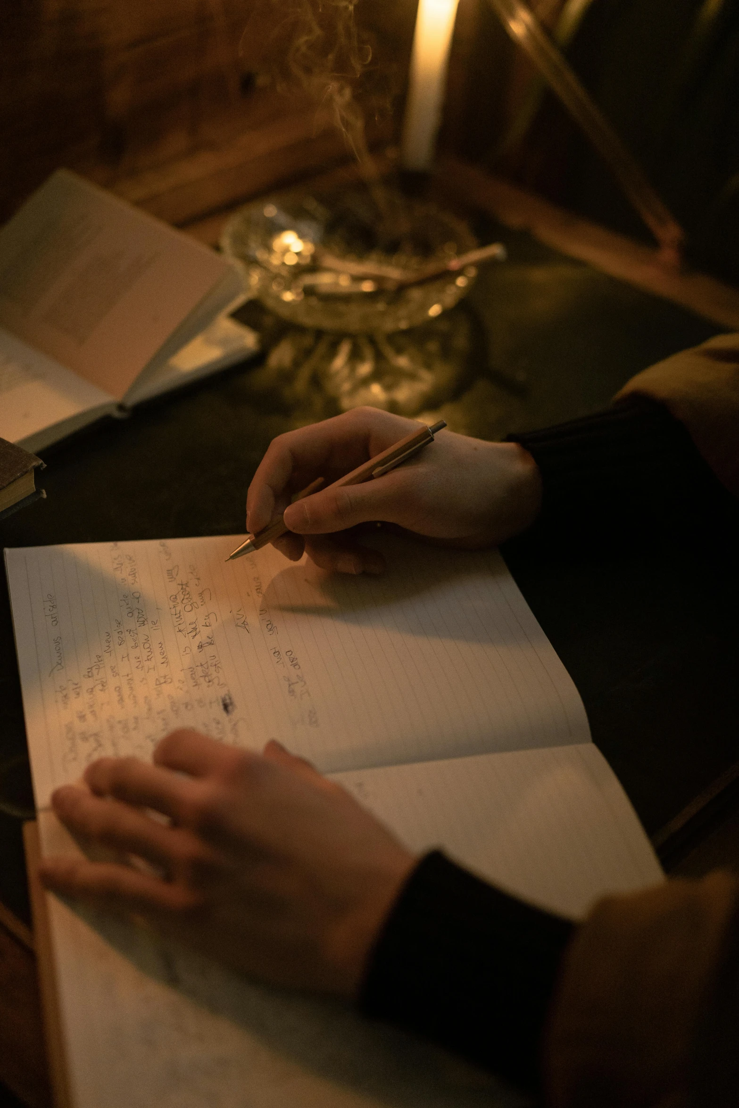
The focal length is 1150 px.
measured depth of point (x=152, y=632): 50 cm
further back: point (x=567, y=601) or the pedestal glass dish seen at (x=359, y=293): The pedestal glass dish seen at (x=359, y=293)
